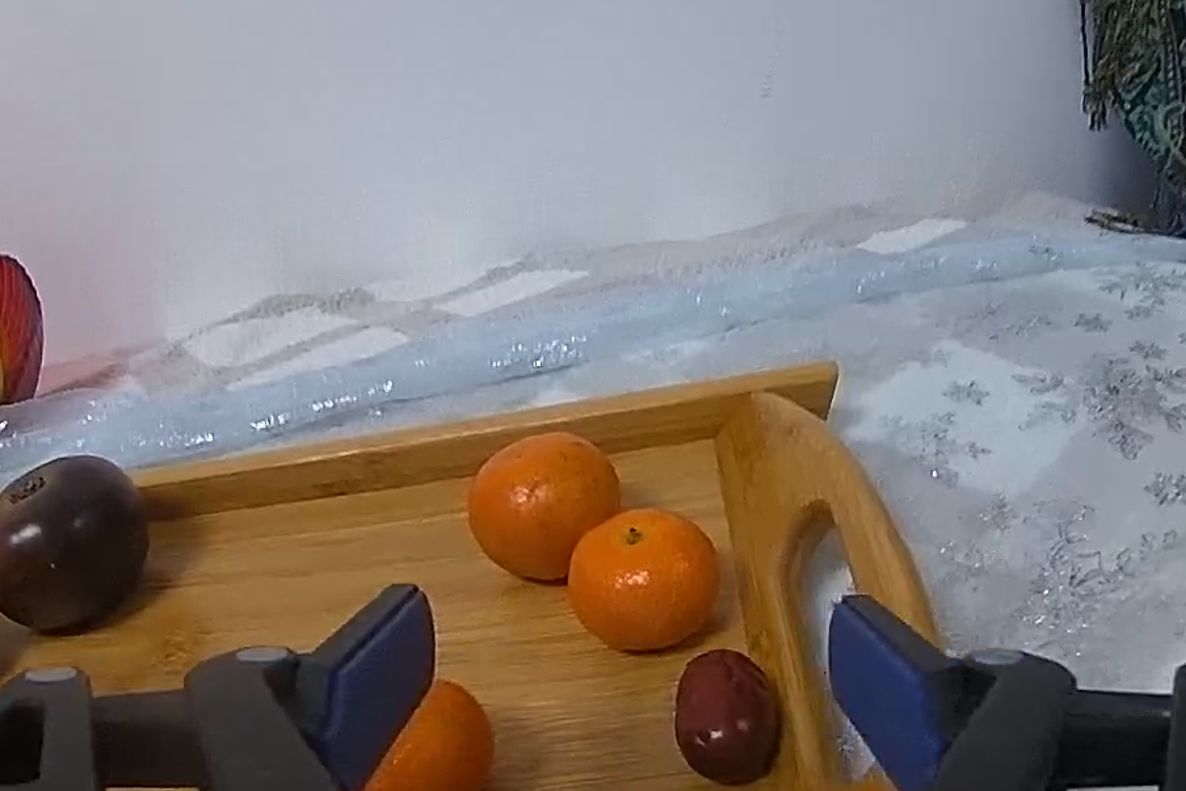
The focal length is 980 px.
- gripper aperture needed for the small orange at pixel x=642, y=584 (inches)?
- around 1.4 in
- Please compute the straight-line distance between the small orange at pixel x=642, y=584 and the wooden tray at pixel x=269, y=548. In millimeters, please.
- around 147 mm
